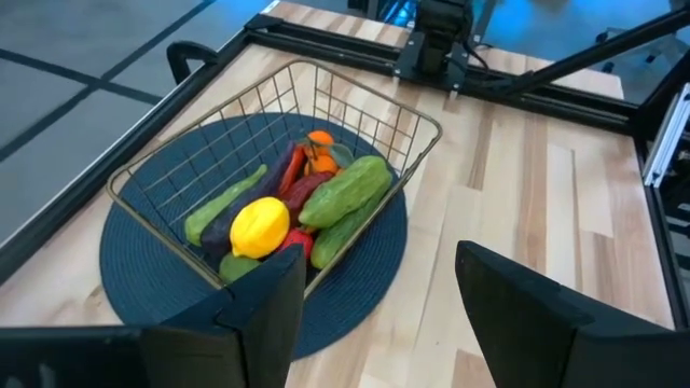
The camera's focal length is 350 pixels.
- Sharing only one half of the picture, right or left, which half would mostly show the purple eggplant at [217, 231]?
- left
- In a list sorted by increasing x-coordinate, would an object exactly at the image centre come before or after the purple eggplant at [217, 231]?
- after
